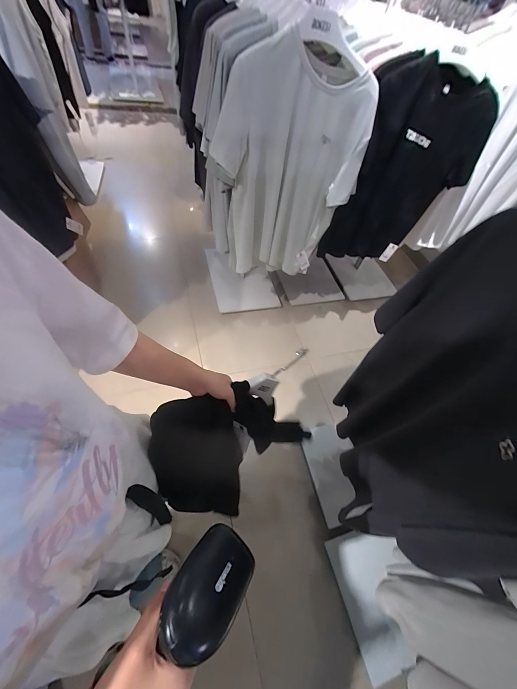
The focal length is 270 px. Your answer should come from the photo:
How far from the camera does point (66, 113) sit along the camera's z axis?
162.2 cm

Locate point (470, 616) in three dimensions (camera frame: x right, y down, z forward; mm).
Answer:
(329, 422, 426)

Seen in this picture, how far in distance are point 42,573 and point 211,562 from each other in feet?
0.459

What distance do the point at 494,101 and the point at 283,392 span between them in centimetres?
131.1

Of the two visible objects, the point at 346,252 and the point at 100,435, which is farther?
the point at 346,252

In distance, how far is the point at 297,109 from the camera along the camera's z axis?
75.9cm

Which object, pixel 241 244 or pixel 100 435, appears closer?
pixel 100 435

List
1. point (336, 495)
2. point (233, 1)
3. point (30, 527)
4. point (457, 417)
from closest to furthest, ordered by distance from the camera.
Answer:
point (30, 527) < point (457, 417) < point (233, 1) < point (336, 495)

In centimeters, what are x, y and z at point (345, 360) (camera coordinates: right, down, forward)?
(51.1, 9.3, 162.1)

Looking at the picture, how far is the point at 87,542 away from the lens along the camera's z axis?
256mm

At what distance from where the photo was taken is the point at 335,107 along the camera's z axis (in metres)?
0.765

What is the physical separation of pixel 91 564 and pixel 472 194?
4.992 feet

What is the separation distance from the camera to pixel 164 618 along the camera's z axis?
0.225 metres

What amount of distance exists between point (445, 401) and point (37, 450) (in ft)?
1.765

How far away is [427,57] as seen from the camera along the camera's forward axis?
2.433 feet

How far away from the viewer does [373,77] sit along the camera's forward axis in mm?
721

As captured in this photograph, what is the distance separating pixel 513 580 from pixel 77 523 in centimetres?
47.2

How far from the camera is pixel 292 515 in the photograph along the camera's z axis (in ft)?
3.753

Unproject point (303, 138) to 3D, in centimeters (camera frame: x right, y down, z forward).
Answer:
(13.7, -62.7, 83.6)

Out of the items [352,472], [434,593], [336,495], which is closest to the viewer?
[434,593]

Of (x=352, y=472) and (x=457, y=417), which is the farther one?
(x=352, y=472)

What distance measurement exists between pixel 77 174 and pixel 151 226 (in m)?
1.105

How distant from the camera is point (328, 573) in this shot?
3.478 ft
